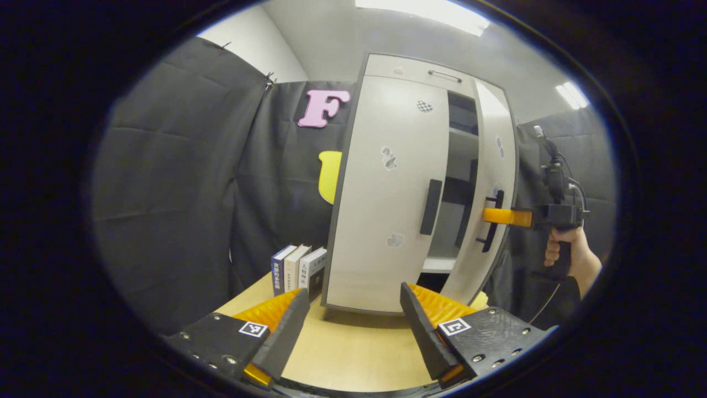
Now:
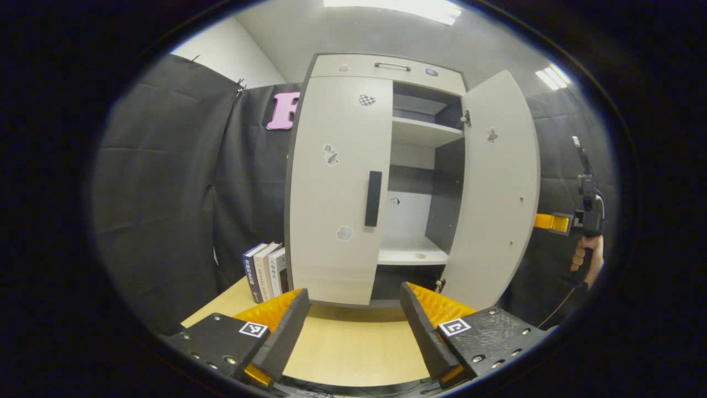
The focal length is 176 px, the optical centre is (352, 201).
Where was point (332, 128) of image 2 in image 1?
[391, 131]
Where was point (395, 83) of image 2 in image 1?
[449, 93]
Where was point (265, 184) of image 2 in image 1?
[294, 183]
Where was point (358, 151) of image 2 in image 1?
[416, 157]
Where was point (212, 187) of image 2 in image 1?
[234, 181]
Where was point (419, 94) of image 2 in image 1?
[468, 106]
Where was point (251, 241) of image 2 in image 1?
[272, 241]
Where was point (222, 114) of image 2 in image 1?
[250, 106]
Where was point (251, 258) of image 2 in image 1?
[280, 262]
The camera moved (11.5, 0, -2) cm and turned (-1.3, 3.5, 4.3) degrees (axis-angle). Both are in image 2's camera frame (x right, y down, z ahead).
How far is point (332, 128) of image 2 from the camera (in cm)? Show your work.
Same point in image 1: (391, 131)
Lens distortion: too large to triangulate
Estimated depth: about 44.5 cm
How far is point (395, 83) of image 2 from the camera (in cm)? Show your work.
Same point in image 1: (449, 93)
Lens distortion: too large to triangulate
Estimated depth: about 43.0 cm
